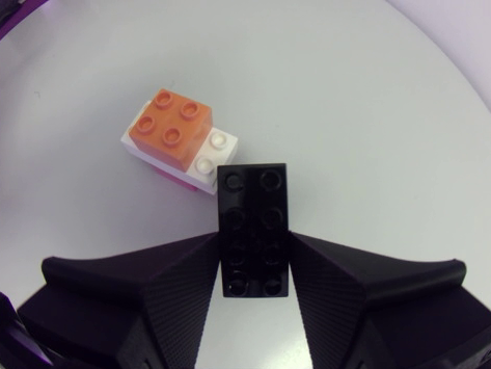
Q1. Quick check: width of the black plastic brick @ (254,231)? Report lengths in cm. Format: JSON
A1. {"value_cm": 2.9}

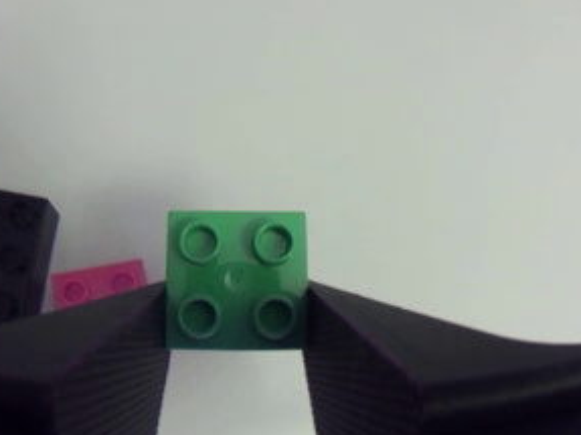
Q2. Quick check: width of the small green brick @ (235,276)? Report lengths in cm. Format: JSON
A2. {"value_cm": 3.1}

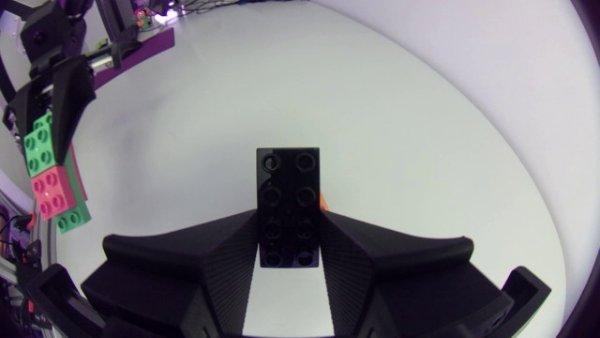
Q3. Quick check: width of the flat black brick @ (288,204)? Report lengths in cm. Format: JSON
A3. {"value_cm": 3.1}

